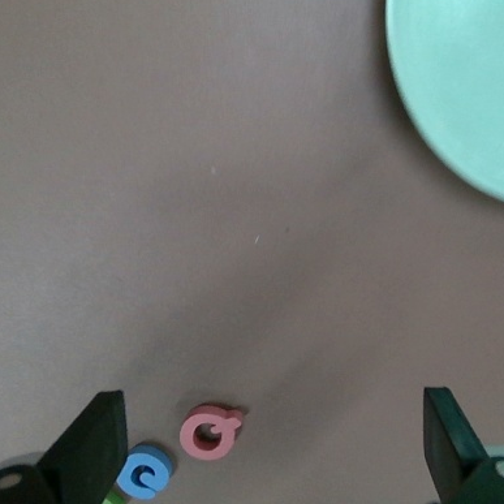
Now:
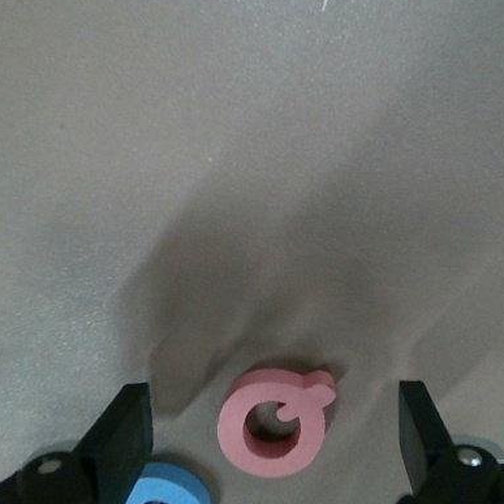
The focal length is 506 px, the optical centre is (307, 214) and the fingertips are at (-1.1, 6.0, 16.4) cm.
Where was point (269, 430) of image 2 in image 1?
[206, 436]
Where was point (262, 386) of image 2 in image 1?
[205, 415]
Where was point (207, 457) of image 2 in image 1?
[172, 445]
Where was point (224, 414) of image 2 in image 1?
[184, 426]
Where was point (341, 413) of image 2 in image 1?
[244, 432]
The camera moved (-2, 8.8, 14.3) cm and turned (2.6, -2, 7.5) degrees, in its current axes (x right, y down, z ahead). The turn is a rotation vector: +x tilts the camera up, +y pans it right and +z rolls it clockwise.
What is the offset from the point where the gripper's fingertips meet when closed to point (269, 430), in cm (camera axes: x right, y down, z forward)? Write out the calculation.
Same point in image 1: (206, 436)
Lens distortion: too large to triangulate
Depth ~ 16.1 cm
Right of the camera = (x - centre x) * depth / focal length = (269 - 307) * 16.1 / 506 = -1.2 cm
Down from the camera = (y - centre y) * depth / focal length = (430 - 214) * 16.1 / 506 = 6.9 cm
From the fingertips = (right, down, depth) - fingertips = (-1.2, 6.9, 16.1) - (-1.1, 6.0, 16.4) = (-0.1, 0.9, -0.3) cm
Between the fingers? yes
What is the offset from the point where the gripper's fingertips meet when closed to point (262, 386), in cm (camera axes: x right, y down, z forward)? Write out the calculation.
Same point in image 1: (205, 415)
Lens distortion: small
With the camera's turn undone = (205, 415) rotated by (-2.6, 2, -7.5) degrees = (250, 452)
Shift in y = 452 - 386 = 66 px
Pixels from centre = 452 - 214 = 238 px
Depth = (focal length * move down - pixels from centre * move ahead) / shift = (506 * 8.8 - 238 * 14.3) / 66 = (4452.8 - 3403.4) / 66 = 1049.4 / 66 = 15.9 cm
Right of the camera = (x - centre x) * depth / focal length = (262 - 307) * 15.9 / 506 = -1.4 cm
Down from the camera = (y - centre y) * depth / focal length = (386 - 214) * 15.9 / 506 = 5.4 cm
From the fingertips = (right, down, depth) - fingertips = (-1.4, 5.4, 15.9) - (-1.1, 6.0, 16.4) = (-0.3, -0.6, -0.5) cm
Between the fingers? yes
